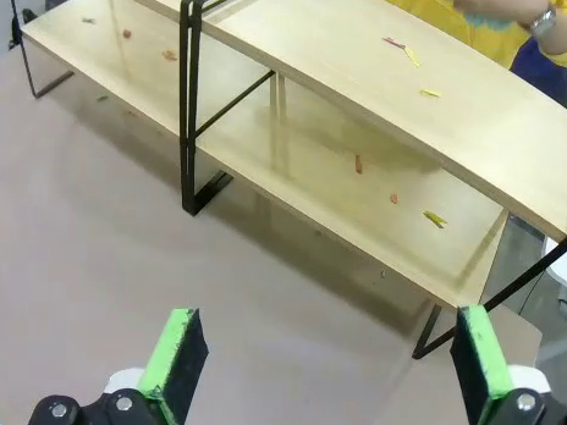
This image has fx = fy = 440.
How far is the spot at x=87, y=138 from where the picture was taken? Measure in inches.
Answer: Approximately 28.0 in.
Estimate depth: the spot at x=10, y=226. Measure in inches.
Answer: Approximately 23.7 in.
Please tell me the depth of the spot at x=499, y=216 as seen from the camera. Measure in inches.
Answer: Approximately 21.7 in.
Which is nearer in depth, the spot at x=444, y=365 or the spot at x=545, y=309?
Answer: The spot at x=444, y=365.
How far is the spot at x=378, y=406 from where the picture was taken? Measure in inches.
Answer: Approximately 21.6 in.
